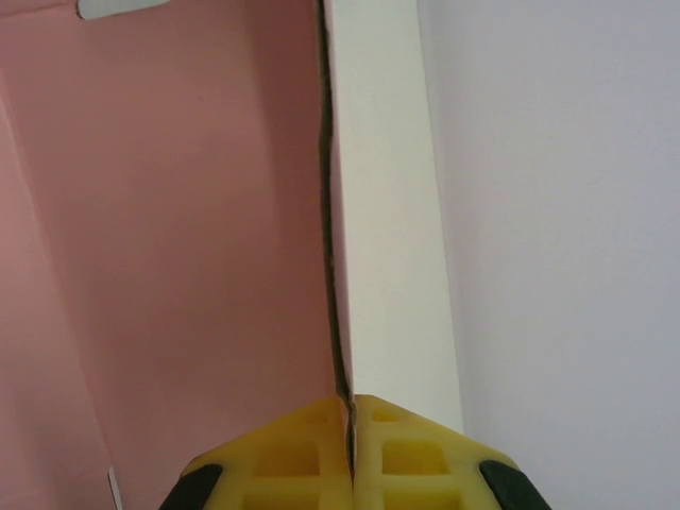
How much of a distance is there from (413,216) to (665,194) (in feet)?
0.774

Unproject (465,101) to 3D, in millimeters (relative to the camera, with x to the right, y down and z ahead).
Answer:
(137, -171, 460)

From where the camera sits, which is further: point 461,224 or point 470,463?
point 461,224

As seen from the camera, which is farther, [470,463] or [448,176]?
[448,176]

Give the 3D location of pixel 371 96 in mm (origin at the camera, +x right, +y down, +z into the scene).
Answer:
(26, -143, 373)

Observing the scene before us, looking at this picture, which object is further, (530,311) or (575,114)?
(530,311)

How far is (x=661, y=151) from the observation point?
37.7 centimetres

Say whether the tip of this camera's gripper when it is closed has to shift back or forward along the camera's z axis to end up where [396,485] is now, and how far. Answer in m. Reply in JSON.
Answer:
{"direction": "back", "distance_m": 0.034}

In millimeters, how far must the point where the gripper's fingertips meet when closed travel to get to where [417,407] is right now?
409

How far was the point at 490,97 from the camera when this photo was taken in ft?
1.458

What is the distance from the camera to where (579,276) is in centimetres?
45.3

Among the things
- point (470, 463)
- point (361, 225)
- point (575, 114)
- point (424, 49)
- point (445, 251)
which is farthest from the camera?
point (445, 251)

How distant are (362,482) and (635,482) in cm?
59.4

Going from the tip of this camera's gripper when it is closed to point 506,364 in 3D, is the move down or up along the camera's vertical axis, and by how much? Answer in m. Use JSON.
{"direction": "down", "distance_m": 0.107}

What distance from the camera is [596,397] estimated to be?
0.481m

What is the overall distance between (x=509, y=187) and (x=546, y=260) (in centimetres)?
9.3

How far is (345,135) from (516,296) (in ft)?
0.991

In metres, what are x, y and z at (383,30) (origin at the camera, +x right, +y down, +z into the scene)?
(0.038, -0.212, 0.388)

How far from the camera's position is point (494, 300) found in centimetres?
51.7

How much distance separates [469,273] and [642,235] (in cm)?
18.6

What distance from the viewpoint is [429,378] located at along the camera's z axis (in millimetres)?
497

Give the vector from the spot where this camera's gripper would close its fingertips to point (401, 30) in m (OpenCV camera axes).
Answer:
(0.058, -0.263, 0.324)

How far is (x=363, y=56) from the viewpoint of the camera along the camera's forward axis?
14.21 inches

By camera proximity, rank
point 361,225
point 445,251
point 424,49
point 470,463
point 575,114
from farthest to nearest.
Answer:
point 445,251 → point 424,49 → point 575,114 → point 361,225 → point 470,463

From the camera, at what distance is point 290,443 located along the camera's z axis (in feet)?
0.236

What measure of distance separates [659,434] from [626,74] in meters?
0.381

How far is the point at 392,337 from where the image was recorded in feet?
1.368
